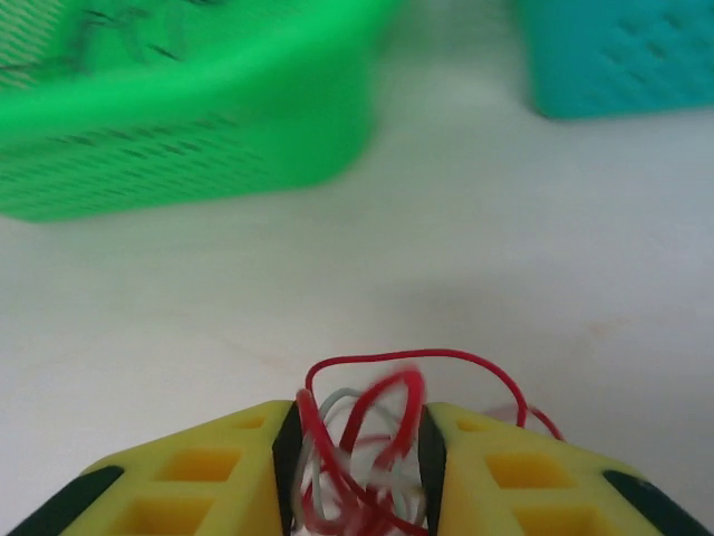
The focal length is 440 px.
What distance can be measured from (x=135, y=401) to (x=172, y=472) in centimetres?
12.8

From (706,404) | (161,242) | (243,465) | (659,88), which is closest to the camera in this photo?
(243,465)

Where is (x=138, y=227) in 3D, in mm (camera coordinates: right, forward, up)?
(-106, 214, 20)

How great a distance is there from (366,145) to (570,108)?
0.09 metres

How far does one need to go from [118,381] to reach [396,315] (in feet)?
0.39

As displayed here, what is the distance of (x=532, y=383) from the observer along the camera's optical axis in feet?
0.48

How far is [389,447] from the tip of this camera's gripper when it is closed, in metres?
0.06

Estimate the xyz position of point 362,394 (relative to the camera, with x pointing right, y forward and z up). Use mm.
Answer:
(3, 156, -45)

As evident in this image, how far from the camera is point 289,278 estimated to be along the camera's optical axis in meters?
0.18

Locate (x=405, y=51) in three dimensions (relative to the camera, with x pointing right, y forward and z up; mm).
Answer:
(26, 221, 109)

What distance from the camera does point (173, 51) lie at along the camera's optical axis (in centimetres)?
25.7

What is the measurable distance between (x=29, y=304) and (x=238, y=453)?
19.7 centimetres

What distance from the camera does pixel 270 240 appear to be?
0.19 metres

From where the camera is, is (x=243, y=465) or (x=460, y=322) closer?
(x=243, y=465)

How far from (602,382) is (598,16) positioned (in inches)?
4.34

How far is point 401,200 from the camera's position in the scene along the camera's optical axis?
18.7 centimetres

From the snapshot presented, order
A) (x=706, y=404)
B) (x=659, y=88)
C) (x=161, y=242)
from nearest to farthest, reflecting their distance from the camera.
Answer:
(x=706, y=404), (x=659, y=88), (x=161, y=242)

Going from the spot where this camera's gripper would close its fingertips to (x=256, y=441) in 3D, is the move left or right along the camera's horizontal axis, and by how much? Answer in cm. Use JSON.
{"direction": "left", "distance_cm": 1.8}

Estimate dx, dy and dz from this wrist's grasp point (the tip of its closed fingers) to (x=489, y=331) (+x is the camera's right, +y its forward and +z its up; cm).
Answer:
(4.7, 6.4, 1.1)

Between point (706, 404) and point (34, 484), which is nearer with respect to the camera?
point (706, 404)

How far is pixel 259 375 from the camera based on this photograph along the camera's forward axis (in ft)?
0.56

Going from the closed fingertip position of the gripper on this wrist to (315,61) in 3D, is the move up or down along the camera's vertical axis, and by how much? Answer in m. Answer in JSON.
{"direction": "up", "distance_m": 0.083}

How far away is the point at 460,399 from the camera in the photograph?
0.15 metres

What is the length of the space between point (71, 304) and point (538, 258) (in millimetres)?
207

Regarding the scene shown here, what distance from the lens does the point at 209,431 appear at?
77mm

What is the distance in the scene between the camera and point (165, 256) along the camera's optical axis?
0.667ft

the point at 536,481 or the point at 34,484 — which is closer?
the point at 536,481
